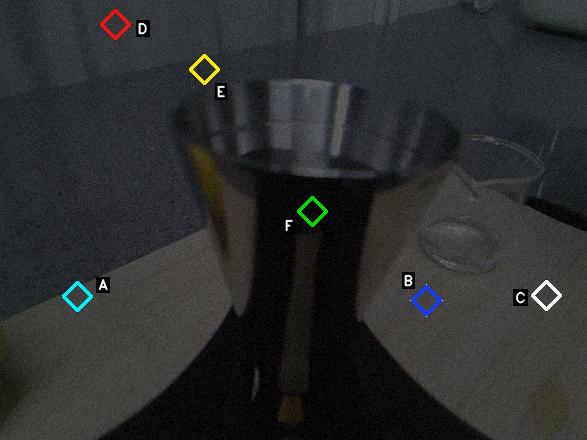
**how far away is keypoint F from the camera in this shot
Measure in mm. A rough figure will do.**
Keypoint F is at a depth of 62mm.

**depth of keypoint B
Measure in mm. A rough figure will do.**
The z-distance from the camera to keypoint B is 230mm.

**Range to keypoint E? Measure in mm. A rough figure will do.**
The distance from the camera to keypoint E is 563mm.

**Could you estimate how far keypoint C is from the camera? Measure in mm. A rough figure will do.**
The photo places keypoint C at a depth of 238mm.

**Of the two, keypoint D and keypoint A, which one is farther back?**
Comparing keypoint D with keypoint A, the object at greater depth is keypoint D.

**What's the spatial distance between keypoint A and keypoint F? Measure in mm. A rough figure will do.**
Keypoint A and keypoint F sit about 185mm from each other.

